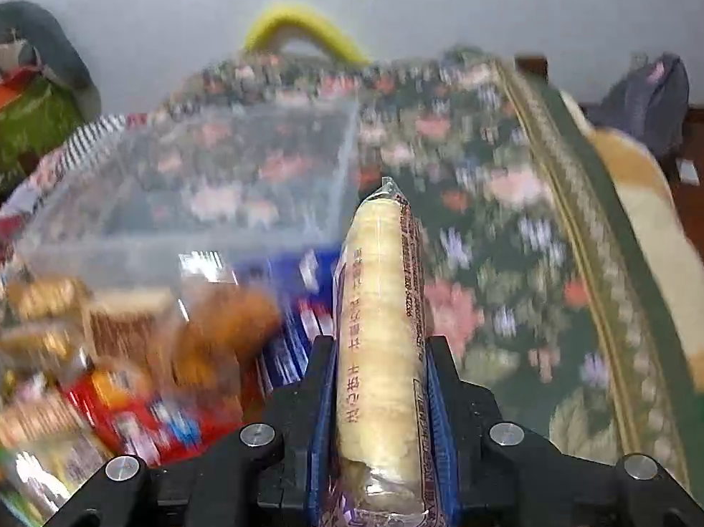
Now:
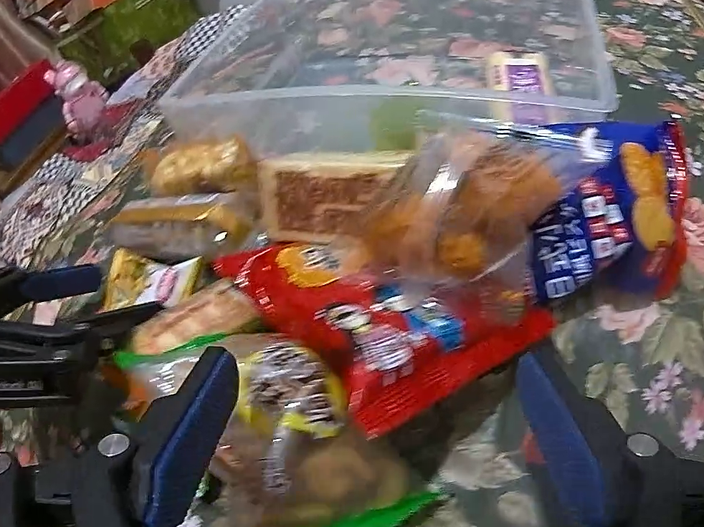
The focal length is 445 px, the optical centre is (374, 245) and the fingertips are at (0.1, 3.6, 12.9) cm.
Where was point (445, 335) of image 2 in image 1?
[186, 434]
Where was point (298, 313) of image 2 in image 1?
[100, 420]
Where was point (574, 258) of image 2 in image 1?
[302, 363]
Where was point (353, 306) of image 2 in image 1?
[131, 414]
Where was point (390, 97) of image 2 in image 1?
[188, 239]
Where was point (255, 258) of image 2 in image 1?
[80, 379]
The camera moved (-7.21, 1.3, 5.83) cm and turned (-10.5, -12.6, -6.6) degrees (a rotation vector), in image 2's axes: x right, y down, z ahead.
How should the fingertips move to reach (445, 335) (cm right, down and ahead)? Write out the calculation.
Same point in image 1: (186, 434)
Lens distortion: too large to triangulate
Depth by eye ~ 13.9 cm
Right of the camera = (x - centre x) * depth / focal length = (445 - 374) * 13.9 / 445 = 2.2 cm
Down from the camera = (y - centre y) * depth / focal length = (335 - 245) * 13.9 / 445 = 2.8 cm
Offset = (right, down, depth) - fingertips = (2.2, 2.8, 13.9) - (0.1, 3.6, 12.9) = (2.1, -0.8, 1.0) cm
Is that point where the fingertips would close? maybe
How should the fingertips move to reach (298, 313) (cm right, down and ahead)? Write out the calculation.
Same point in image 1: (100, 420)
Lens distortion: too large to triangulate
Depth by eye ~ 15.4 cm
Right of the camera = (x - centre x) * depth / focal length = (298 - 374) * 15.4 / 445 = -2.6 cm
Down from the camera = (y - centre y) * depth / focal length = (313 - 245) * 15.4 / 445 = 2.4 cm
Offset = (right, down, depth) - fingertips = (-2.6, 2.4, 15.4) - (0.1, 3.6, 12.9) = (-2.7, -1.2, 2.5) cm
Is that point where the fingertips would close? no
